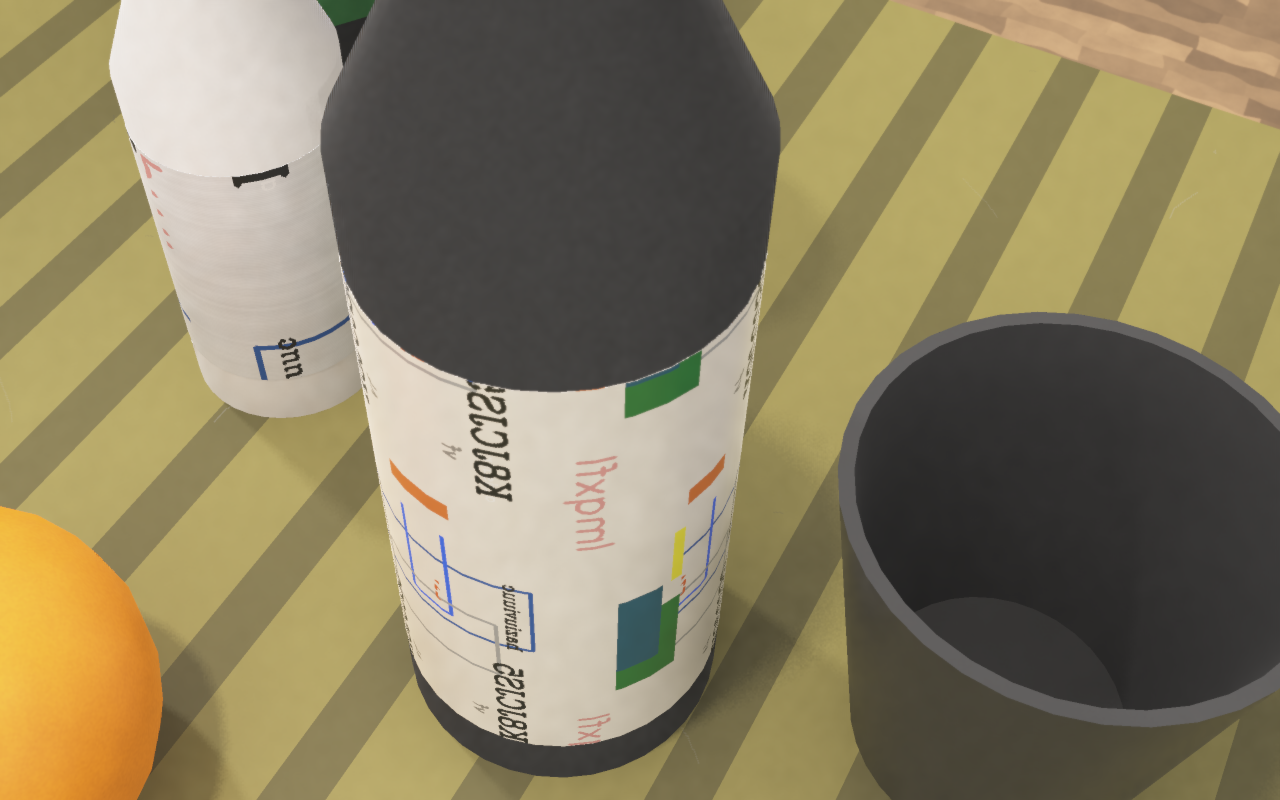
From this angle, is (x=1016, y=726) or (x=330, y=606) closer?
(x=1016, y=726)

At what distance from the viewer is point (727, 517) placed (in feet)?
0.947

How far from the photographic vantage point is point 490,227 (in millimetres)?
204

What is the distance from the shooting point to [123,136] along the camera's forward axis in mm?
449

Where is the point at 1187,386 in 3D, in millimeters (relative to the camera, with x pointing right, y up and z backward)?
(107, 3, -297)

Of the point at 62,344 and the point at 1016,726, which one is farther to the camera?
the point at 62,344

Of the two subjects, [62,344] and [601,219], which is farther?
[62,344]

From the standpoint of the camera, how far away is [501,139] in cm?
19.9

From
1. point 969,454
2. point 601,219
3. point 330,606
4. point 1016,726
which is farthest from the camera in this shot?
point 330,606

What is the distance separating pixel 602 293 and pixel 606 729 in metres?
0.131

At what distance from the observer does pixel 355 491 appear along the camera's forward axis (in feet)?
1.218

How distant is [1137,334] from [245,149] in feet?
0.604

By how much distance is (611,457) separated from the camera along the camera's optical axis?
0.239 m

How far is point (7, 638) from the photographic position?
26.5 cm

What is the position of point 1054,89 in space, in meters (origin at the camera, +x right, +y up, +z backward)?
(0.129, 0.096, -0.474)

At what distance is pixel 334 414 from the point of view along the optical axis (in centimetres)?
38.6

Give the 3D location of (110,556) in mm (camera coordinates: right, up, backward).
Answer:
(-124, -37, -358)

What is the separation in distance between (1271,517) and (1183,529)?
0.025m

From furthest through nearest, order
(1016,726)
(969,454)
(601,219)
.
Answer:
(969,454) → (1016,726) → (601,219)

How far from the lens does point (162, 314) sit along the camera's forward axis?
1.330 ft

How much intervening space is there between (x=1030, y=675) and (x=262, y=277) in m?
0.194

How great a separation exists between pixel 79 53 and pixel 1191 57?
1451 millimetres
